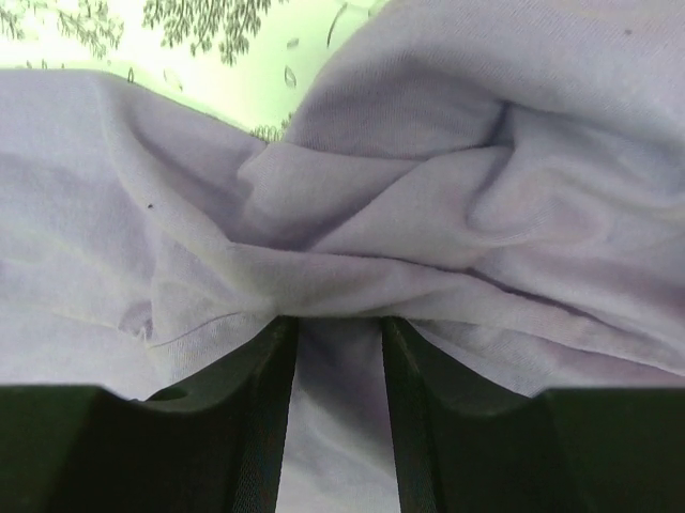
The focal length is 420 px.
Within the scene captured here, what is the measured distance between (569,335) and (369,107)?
94mm

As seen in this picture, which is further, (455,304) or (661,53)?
(455,304)

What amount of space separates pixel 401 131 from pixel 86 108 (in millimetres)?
107

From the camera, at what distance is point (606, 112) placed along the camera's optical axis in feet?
0.347

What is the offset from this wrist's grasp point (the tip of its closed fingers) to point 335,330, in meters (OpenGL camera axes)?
(-0.001, -0.005, 0.005)

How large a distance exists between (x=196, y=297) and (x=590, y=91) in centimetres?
13.2

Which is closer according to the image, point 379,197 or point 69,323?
point 379,197

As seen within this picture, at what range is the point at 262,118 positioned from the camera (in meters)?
0.137

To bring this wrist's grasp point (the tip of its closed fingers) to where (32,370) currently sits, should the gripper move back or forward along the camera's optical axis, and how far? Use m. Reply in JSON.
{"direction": "forward", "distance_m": 0.022}

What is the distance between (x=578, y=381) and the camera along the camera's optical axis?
0.135m

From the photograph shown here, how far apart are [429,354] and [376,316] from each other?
0.129 ft

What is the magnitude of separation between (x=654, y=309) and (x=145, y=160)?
0.542ft

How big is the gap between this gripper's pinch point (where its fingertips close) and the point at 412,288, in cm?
3.2

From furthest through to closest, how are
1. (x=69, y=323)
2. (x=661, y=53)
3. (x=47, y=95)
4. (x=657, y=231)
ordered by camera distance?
(x=69, y=323) → (x=47, y=95) → (x=657, y=231) → (x=661, y=53)

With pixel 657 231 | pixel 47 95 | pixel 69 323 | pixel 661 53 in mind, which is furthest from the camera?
pixel 69 323

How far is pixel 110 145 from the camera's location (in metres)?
0.139

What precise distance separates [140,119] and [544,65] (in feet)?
0.403

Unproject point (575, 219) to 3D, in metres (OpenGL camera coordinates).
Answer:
(0.068, 0.012, -0.121)

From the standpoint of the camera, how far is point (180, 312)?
147mm

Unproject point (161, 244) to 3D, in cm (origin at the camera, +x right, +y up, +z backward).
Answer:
(-6.3, 0.6, -14.5)

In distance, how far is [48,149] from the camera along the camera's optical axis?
0.485 ft

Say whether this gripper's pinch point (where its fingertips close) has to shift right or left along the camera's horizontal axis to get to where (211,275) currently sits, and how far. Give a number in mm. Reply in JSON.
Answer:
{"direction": "left", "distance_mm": 43}

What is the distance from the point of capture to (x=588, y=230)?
0.122 m

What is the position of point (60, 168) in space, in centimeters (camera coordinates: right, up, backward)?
(-10.1, 3.3, -14.9)

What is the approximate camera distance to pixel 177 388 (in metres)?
0.078

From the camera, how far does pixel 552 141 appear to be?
0.116m
